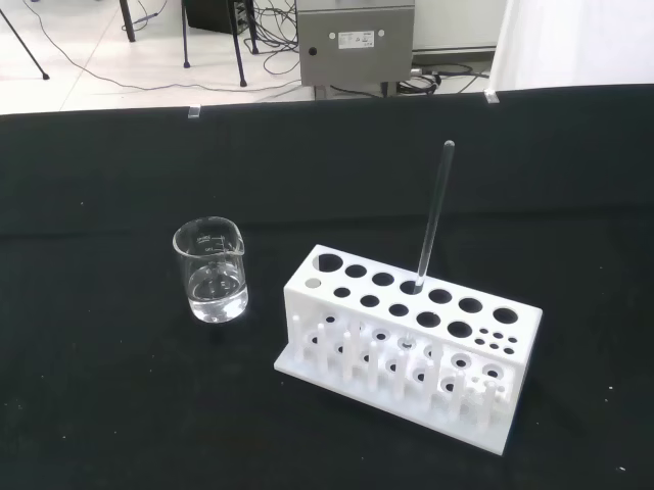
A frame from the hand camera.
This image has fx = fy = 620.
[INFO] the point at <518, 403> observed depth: 0.594 meters
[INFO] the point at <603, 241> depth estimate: 0.770 meters
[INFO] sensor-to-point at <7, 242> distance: 0.801 meters
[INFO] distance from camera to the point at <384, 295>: 0.583 meters
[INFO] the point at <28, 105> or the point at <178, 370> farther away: The point at <28, 105>
